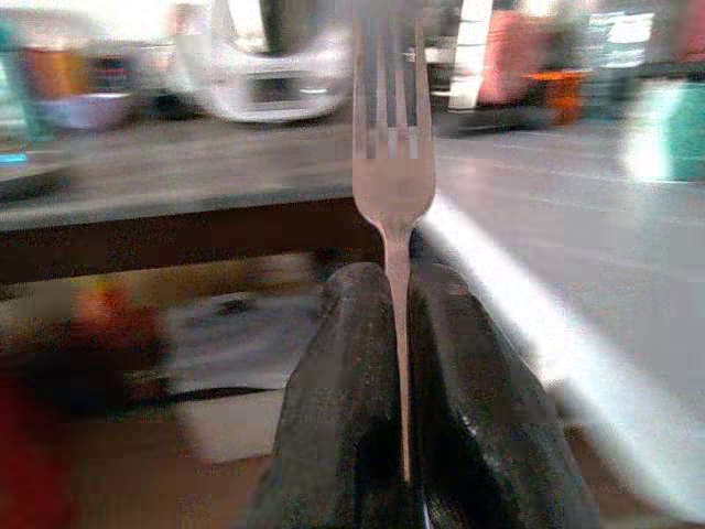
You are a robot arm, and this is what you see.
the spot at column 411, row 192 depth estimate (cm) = 11.8
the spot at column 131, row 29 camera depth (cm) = 99.1
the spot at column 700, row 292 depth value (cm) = 28.5
